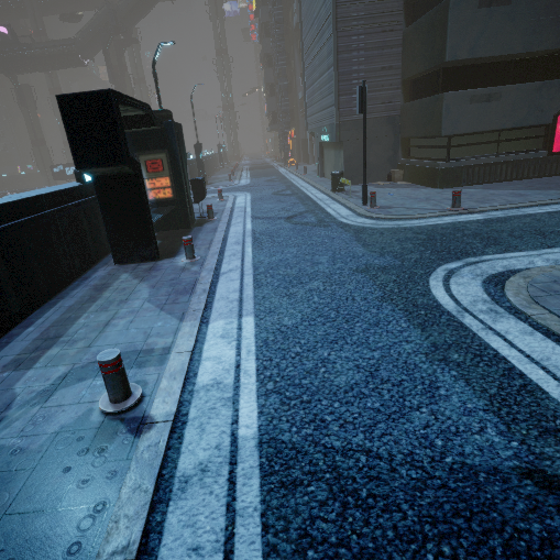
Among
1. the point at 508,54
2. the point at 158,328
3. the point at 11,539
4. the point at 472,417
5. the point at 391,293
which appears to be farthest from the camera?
the point at 508,54

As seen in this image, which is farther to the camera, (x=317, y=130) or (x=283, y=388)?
(x=317, y=130)

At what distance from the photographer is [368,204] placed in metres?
12.9

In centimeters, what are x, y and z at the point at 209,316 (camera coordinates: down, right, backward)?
(58, -116, -566)

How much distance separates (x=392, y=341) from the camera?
4.55m

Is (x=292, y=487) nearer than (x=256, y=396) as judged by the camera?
Yes

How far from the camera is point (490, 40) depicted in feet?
41.7

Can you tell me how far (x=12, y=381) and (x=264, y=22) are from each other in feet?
148

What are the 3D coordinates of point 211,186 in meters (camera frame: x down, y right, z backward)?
(-6.81, -5.02, -25.04)

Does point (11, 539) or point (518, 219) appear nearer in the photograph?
point (11, 539)

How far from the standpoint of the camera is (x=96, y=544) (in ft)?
7.97

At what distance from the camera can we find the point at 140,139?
10.7m

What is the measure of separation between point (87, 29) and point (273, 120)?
29.1 meters

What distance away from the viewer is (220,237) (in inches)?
409

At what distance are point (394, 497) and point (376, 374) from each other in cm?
143

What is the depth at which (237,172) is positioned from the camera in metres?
36.5

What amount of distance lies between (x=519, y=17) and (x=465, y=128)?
12.4 feet

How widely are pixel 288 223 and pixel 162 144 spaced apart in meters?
4.74

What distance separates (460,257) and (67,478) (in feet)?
23.2

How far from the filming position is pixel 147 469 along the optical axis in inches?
116

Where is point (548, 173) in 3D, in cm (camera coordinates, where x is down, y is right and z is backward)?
(-425, 1055, -1460)

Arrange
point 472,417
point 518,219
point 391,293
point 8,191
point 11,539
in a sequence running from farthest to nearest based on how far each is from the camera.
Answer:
point 8,191 → point 518,219 → point 391,293 → point 472,417 → point 11,539

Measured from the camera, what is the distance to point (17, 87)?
5003 centimetres
